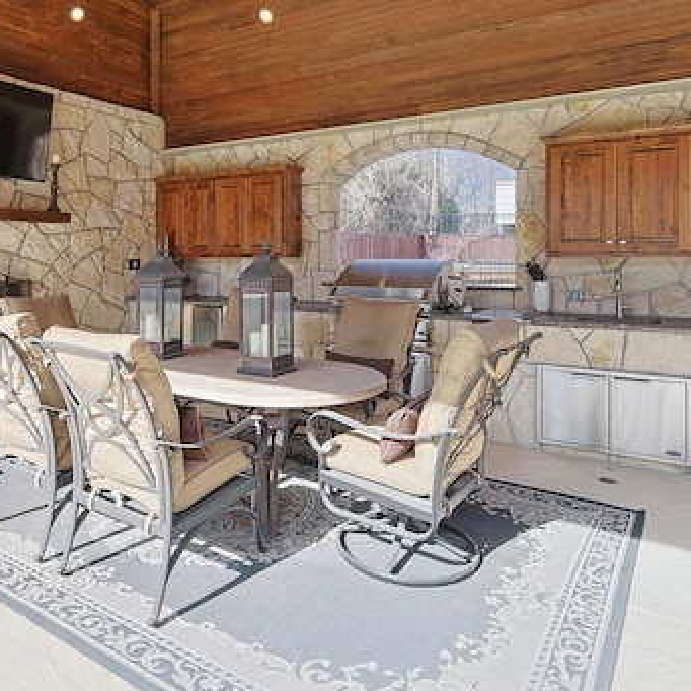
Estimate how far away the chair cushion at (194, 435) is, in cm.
258.0
